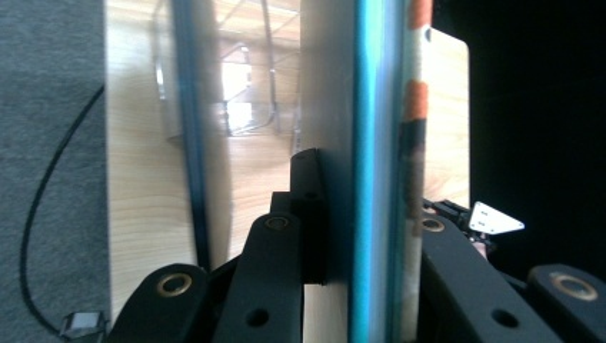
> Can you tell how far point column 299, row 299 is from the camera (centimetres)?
Depth: 6 centimetres.
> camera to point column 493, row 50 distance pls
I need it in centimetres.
I'd say 137 centimetres.
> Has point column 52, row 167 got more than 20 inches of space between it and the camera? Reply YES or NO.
YES.
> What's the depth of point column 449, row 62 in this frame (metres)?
It's roughly 0.75 metres from the lens.
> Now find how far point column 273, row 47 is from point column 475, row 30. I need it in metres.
That's roughly 1.41 metres.
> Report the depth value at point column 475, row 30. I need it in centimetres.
146 centimetres or so.
